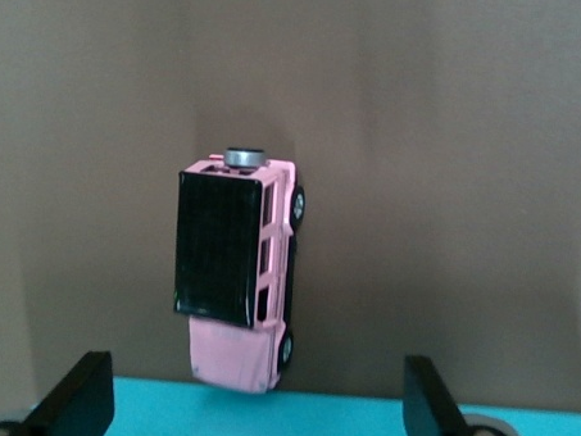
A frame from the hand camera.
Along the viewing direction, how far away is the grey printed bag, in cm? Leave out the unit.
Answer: not in the image
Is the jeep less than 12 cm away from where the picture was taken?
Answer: no
